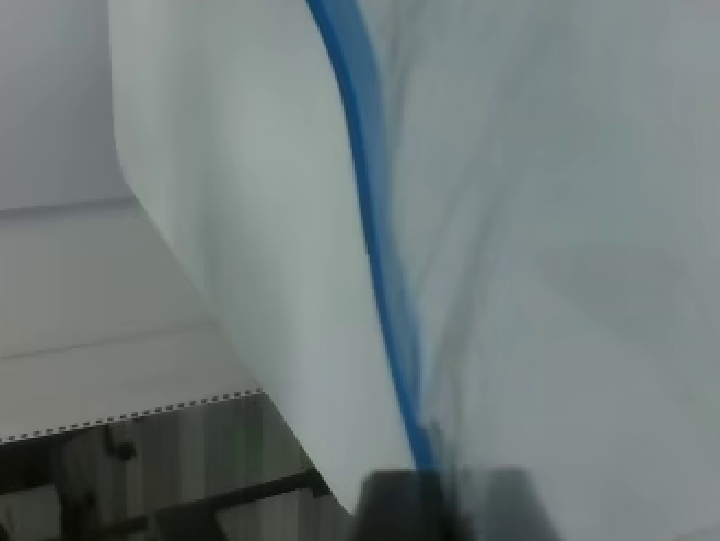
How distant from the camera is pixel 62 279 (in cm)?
130.3

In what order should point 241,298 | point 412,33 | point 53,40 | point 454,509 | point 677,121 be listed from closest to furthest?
point 454,509 → point 677,121 → point 412,33 → point 241,298 → point 53,40

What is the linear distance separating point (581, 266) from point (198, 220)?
33.3cm

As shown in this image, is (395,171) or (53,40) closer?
(395,171)

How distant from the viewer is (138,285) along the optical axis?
134.4cm

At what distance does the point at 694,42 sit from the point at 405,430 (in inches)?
8.12

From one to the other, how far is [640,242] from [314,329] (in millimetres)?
222

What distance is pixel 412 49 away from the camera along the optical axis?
403mm

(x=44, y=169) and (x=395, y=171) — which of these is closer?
(x=395, y=171)

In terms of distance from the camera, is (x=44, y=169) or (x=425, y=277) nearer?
(x=425, y=277)

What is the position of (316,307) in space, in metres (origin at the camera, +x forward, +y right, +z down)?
(0.509, -0.017, 0.014)

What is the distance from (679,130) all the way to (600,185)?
3.5cm

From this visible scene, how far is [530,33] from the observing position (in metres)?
0.341

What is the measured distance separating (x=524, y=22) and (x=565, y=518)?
0.435 feet

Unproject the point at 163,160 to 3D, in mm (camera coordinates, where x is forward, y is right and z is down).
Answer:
(683, -100, -56)

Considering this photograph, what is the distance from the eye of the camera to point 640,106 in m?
0.303

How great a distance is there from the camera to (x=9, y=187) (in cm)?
94.2

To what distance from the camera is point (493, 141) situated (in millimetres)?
367

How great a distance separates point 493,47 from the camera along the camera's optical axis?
1.180 feet

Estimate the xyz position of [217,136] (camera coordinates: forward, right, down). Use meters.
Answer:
(0.591, -0.063, -0.059)

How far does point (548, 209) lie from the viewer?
346 millimetres

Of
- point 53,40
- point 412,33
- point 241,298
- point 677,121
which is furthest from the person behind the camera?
point 53,40

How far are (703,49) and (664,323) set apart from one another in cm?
6.6
